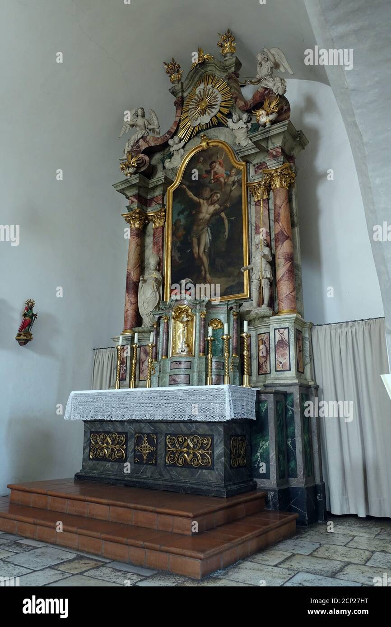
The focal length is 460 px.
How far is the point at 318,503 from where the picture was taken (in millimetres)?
5914

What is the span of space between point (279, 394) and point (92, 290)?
4.56 metres

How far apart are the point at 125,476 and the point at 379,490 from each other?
3.22 meters

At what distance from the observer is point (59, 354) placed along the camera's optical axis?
8.09 m

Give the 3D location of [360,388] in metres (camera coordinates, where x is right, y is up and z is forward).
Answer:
(2.26, -1.03, 6.38)

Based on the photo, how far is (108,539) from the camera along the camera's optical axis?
395 cm

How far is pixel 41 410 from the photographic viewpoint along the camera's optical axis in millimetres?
7590

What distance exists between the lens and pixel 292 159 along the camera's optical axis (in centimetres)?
759

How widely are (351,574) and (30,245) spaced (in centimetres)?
658

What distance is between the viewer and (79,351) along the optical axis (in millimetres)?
8523

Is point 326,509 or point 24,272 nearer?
point 326,509

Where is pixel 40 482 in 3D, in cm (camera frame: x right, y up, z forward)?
(-195, -212, 583)

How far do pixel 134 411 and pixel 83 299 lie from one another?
3752 mm

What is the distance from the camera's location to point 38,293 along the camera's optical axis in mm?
7805

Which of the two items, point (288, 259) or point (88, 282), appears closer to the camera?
point (288, 259)

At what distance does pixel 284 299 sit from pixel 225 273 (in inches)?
51.2

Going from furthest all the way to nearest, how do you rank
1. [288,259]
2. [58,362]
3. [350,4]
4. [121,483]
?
[58,362], [288,259], [121,483], [350,4]

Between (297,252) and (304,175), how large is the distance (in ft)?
6.11

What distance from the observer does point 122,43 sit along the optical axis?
27.9 feet

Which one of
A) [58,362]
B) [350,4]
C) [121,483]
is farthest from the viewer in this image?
[58,362]

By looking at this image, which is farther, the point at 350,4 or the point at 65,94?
the point at 65,94

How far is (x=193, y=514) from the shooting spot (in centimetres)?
400

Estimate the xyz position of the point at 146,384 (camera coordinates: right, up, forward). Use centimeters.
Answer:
(-80, -114, 750)
